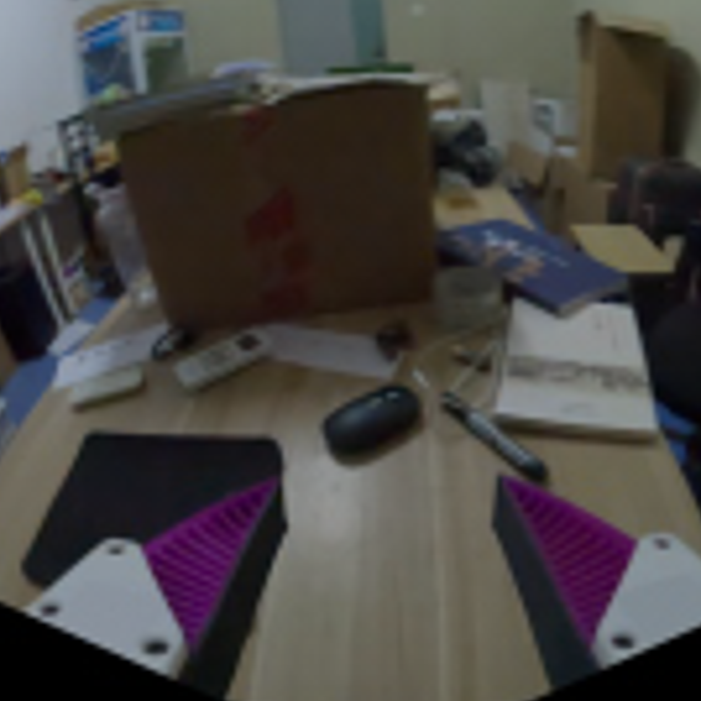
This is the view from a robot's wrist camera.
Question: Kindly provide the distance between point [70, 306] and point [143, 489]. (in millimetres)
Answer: 2464 millimetres.

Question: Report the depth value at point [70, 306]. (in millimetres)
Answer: 2360 millimetres.

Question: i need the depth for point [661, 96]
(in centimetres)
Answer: 144 centimetres.

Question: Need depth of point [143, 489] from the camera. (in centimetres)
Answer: 42 centimetres.

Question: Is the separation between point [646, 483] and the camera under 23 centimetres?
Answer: No.

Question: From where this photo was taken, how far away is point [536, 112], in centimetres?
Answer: 293 centimetres.

